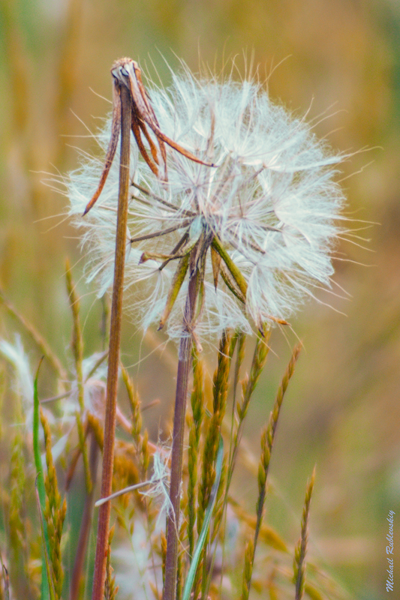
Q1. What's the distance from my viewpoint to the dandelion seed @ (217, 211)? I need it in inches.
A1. 7.1 inches

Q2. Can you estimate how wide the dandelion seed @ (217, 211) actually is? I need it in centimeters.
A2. 6.5 centimeters

